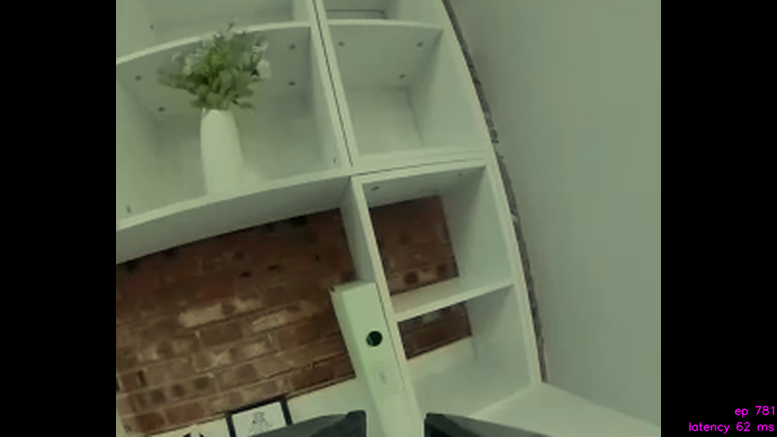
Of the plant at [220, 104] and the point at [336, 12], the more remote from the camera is the point at [336, 12].
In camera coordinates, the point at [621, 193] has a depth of 62.5 centimetres.
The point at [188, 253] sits 67.7 centimetres from the camera.
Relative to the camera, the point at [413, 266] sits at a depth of 84.1 centimetres.
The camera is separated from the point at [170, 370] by 59.8 centimetres.
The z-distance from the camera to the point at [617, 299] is 64.9 centimetres.
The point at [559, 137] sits 78.6 centimetres from the camera.
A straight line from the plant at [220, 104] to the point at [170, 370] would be 66.6 centimetres long.
